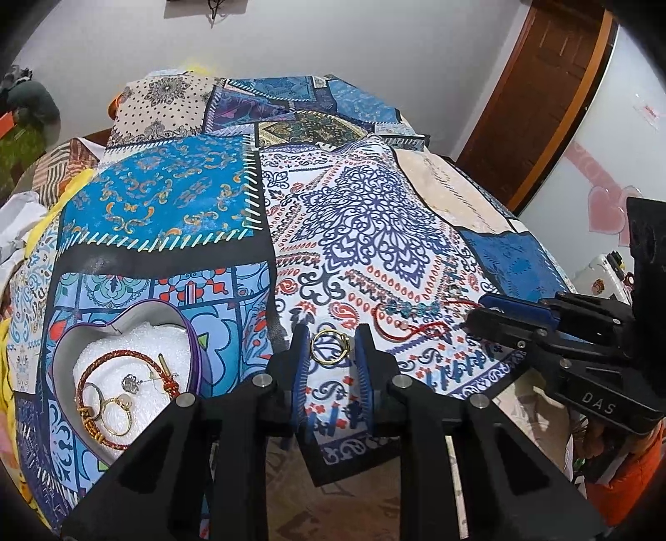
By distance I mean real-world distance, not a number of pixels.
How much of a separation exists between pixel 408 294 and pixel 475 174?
83.82 inches

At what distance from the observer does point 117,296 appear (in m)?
0.136

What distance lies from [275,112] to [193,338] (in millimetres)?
599

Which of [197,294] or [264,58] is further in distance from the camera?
[264,58]

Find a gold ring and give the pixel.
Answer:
(329,348)

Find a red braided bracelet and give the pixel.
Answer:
(100,362)

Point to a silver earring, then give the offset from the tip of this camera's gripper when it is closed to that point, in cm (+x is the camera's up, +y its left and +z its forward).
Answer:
[131, 383], offset (-2.4, 10.3, -4.1)

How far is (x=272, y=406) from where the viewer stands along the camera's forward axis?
0.233 feet

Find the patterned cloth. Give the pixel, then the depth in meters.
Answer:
[375, 217], 0.183 meters

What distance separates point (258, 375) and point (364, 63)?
5.468 feet

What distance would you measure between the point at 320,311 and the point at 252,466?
9.3 cm

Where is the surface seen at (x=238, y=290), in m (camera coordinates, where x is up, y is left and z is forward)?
(-0.015, 0.066, 0.168)

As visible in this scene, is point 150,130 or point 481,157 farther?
point 481,157

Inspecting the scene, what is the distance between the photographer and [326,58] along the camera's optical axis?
1.075 m

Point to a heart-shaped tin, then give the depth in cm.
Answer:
(125, 316), 10.7 cm

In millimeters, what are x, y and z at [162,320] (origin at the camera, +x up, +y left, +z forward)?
(-29, 95, 118)

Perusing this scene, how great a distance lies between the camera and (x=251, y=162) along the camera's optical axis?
255 millimetres

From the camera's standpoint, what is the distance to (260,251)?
0.636ft

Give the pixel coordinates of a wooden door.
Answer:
(541, 96)

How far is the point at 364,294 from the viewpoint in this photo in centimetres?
14.6

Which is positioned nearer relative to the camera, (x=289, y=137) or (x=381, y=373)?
(x=381, y=373)

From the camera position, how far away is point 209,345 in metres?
0.140

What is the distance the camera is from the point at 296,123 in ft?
1.292
